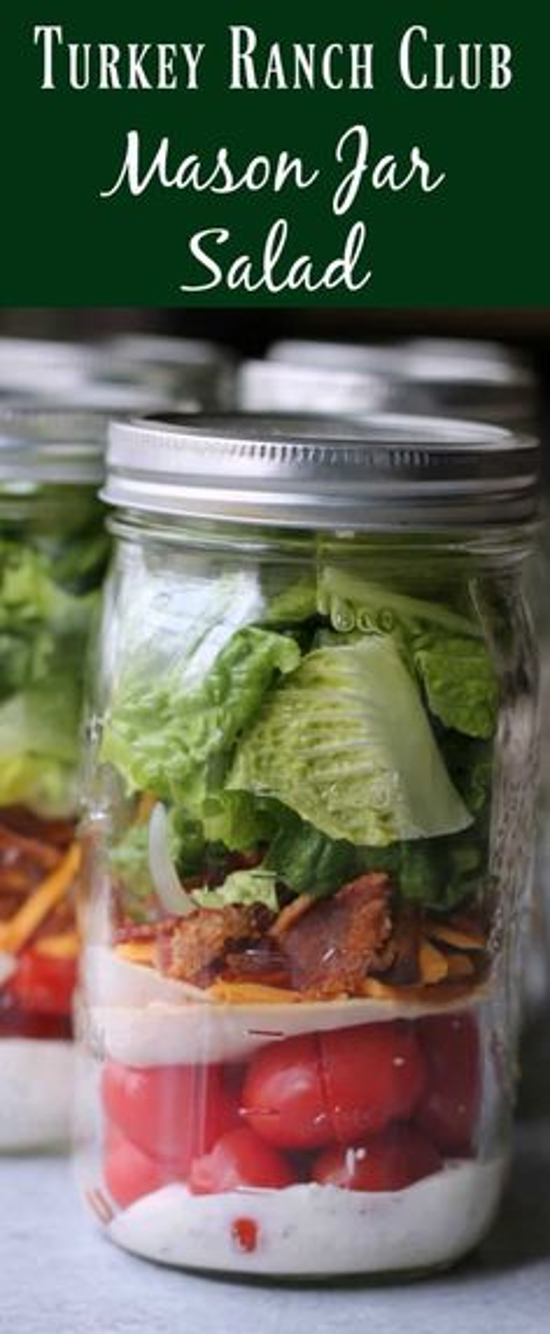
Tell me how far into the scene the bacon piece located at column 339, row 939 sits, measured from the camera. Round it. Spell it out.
sixty-eight centimetres

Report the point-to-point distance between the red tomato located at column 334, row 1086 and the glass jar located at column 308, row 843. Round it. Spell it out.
five centimetres

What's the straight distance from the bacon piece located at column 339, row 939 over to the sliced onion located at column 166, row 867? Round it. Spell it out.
four centimetres

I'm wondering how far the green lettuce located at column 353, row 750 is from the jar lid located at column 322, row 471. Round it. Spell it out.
six centimetres

